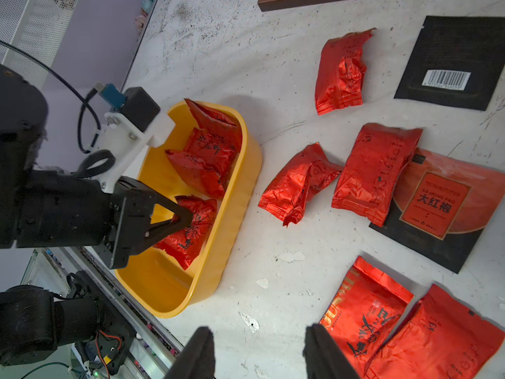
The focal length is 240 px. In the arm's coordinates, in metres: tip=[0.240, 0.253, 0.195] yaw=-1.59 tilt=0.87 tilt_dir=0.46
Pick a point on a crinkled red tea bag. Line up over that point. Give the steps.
Crinkled red tea bag: at (195, 229)
Going straight down, the gripper lands at: (339, 301)
Gap right in the picture ~ -0.169 m
Gap up in the picture ~ 0.076 m
Picture right, in the arm's axes = (cos(yaw), sin(yaw)) = (cos(-1.59), sin(-1.59)) = (-0.019, -1.000)
Picture up, in the arm's axes = (-sin(yaw), cos(yaw)) = (1.000, -0.019)
Move = gap right * picture right + gap up * picture up = -0.169 * (-0.019, -1.000) + 0.076 * (1.000, -0.019) = (0.079, 0.168) m
New position = tip + move = (0.240, 0.253) + (0.079, 0.168) = (0.319, 0.421) m
Distance to move = sqrt(0.079**2 + 0.168**2) = 0.186 m
Already lined up (within 0.02 m)? 0.186 >= 0.02, so no
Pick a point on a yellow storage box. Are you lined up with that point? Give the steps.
Yellow storage box: at (159, 288)
Going straight down, the gripper lands at: (339, 301)
Gap right in the picture ~ -0.232 m
Gap up in the picture ~ 0.006 m
Picture right, in the arm's axes = (cos(yaw), sin(yaw)) = (cos(-1.59), sin(-1.59)) = (-0.019, -1.000)
Picture up, in the arm's axes = (-sin(yaw), cos(yaw)) = (1.000, -0.019)
Move = gap right * picture right + gap up * picture up = -0.232 * (-0.019, -1.000) + 0.006 * (1.000, -0.019) = (0.010, 0.232) m
New position = tip + move = (0.240, 0.253) + (0.010, 0.232) = (0.250, 0.485) m
Distance to move = sqrt(0.010**2 + 0.232**2) = 0.232 m
Lined up (within 0.02 m)? 0.232 >= 0.02, so no
